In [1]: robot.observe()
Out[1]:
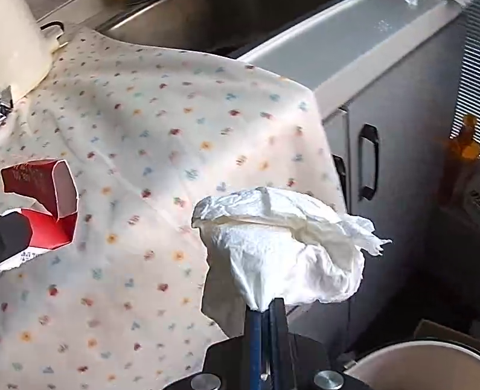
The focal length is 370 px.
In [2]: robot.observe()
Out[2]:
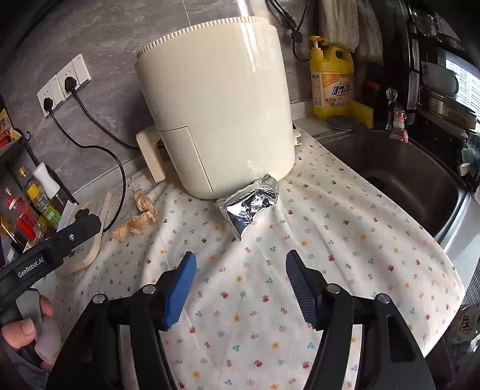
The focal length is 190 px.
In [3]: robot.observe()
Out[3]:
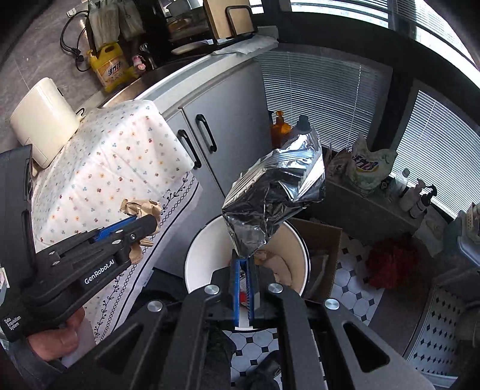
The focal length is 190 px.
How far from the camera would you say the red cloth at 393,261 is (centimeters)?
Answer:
62.2
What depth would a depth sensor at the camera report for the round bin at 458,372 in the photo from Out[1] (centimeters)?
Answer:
33.2
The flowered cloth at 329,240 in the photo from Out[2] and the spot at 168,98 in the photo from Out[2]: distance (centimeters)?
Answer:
25.8
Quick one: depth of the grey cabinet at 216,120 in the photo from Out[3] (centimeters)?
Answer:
44.5
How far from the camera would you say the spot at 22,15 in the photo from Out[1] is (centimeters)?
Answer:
39.2
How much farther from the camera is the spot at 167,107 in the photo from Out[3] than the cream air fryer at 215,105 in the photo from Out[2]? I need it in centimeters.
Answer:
11.5
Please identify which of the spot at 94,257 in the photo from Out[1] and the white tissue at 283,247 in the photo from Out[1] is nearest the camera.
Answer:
white tissue at 283,247 in the photo from Out[1]
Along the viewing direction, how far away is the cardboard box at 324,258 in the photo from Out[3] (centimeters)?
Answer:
64.6
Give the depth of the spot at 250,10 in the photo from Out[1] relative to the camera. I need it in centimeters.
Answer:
60.2
